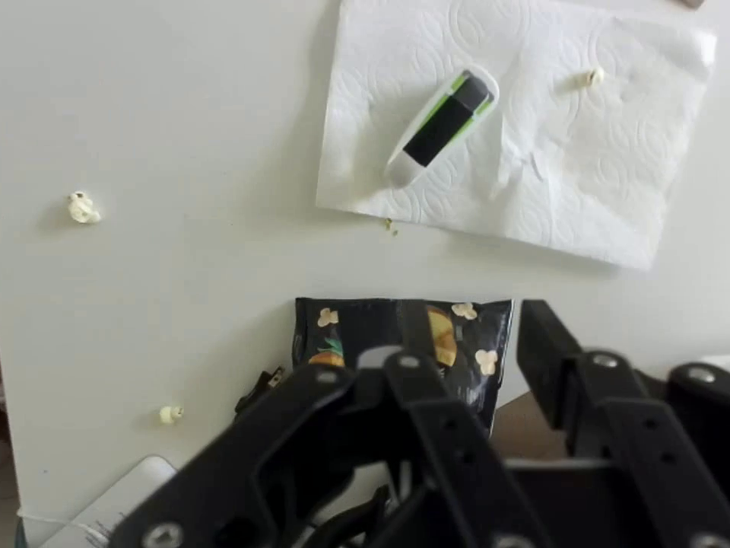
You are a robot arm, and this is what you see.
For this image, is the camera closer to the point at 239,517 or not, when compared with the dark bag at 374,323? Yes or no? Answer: Yes
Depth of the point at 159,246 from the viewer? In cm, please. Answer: 45.8 centimeters
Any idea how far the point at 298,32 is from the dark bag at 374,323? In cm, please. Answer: 22.8 centimeters
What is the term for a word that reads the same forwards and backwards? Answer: A palindrome
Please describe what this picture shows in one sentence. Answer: A black robotic gripper is seen above a pale table on which there are a white paper towel with a white, green and black object on it, a dark printed packet, and several small cream-coloured pieces.
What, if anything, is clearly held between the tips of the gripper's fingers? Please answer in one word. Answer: Nothing
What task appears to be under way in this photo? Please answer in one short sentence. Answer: The robot appears to be tidying or sorting small items on a table.
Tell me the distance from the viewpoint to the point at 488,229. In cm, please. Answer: 44.0 centimeters
